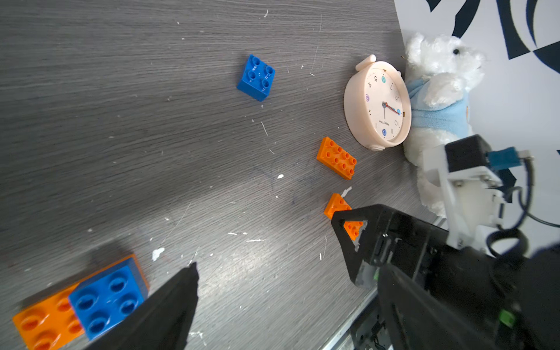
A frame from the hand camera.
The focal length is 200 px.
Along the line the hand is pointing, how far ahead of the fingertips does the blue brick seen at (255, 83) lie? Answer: 6.4 in along the approach axis.
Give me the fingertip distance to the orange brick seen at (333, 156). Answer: It measures 7.9 in.
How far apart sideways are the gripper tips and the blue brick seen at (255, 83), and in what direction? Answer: Something like 1.2 in to the left.
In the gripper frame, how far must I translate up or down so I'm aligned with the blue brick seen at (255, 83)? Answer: 2.8 in up.
